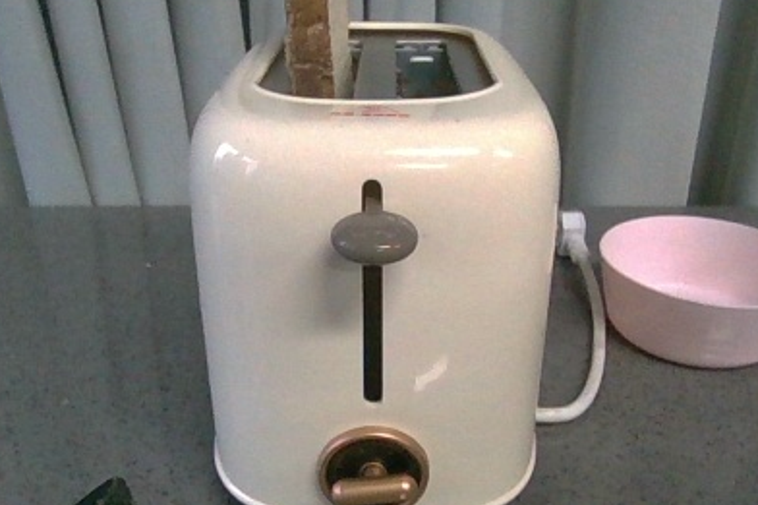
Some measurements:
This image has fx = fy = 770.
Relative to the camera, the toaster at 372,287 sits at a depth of 9.2 in.
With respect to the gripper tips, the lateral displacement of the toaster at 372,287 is 0.4 in left.
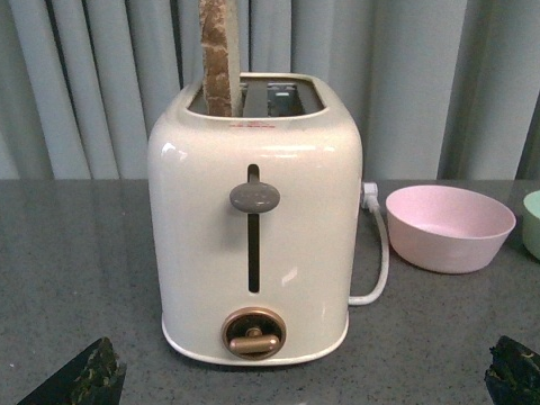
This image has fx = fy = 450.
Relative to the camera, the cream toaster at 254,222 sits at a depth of 9.2 in.
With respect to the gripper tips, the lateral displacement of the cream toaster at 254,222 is 0.4 in left.
